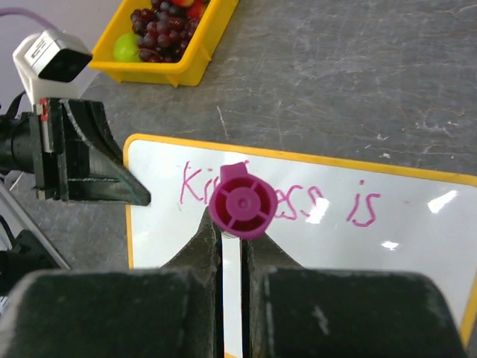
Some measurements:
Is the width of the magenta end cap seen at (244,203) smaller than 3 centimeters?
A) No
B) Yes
B
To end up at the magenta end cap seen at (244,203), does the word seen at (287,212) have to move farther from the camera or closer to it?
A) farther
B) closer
B
